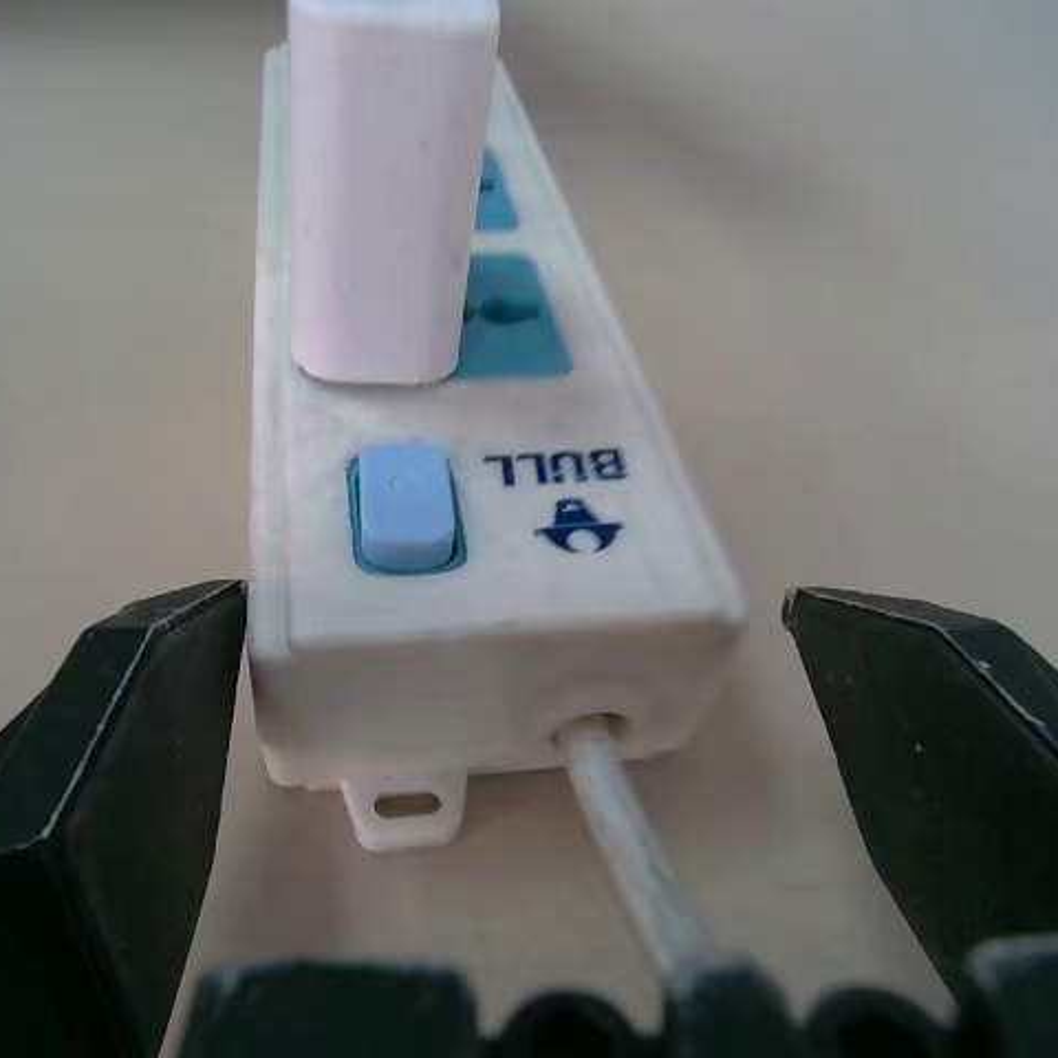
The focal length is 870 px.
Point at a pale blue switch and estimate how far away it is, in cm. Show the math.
Position in the image: (406, 479)
Edges: (358, 508), (452, 508)
Apparent size = 452 − 358 = 94 px
Physical size ≈ 1.0 cm
Distance from the camera = focal length × physical size ÷ apparent size = 870 × 1.0 ÷ 94 = 9.3 cm
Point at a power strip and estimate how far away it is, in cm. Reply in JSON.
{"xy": [587, 596], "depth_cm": 9.2}
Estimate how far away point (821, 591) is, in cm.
10.5
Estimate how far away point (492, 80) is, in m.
0.092
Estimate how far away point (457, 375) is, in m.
0.115
